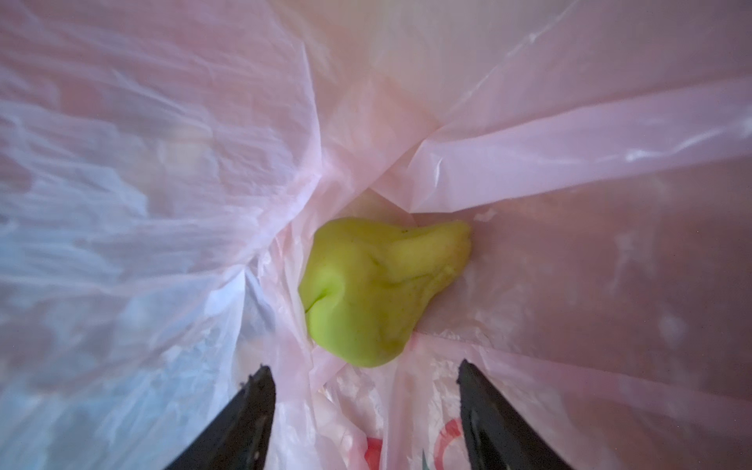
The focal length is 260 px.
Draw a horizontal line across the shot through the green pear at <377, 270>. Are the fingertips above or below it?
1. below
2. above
1
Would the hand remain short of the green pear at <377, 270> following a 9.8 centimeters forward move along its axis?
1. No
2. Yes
1
